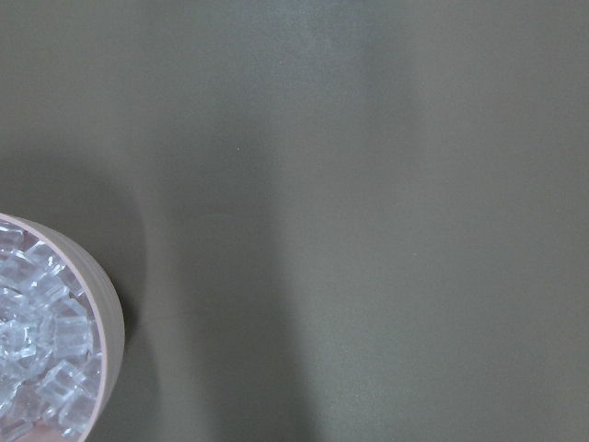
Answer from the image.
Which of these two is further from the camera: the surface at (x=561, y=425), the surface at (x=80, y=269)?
the surface at (x=561, y=425)

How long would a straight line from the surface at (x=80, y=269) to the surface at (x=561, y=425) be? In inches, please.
about 15.8 inches

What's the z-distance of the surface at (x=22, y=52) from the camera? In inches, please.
about 14.8 inches

